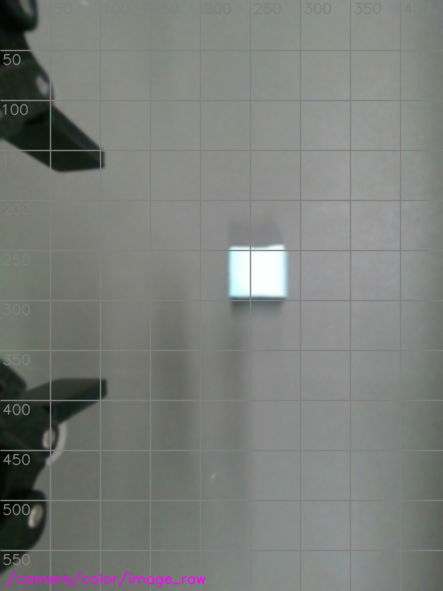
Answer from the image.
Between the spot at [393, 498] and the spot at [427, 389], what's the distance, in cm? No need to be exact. About 14 centimeters.
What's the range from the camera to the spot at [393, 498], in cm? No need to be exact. Depth: 42 centimeters.
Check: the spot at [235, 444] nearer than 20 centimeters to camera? No.
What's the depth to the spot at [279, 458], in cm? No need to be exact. Estimated at 46 centimeters.
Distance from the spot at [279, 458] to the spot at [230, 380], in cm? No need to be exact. I get 12 centimeters.
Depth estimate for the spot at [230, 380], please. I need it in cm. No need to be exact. Roughly 48 centimeters from the viewpoint.
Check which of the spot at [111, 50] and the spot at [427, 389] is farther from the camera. the spot at [111, 50]
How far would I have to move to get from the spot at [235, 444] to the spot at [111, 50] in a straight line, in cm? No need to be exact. ~60 centimeters
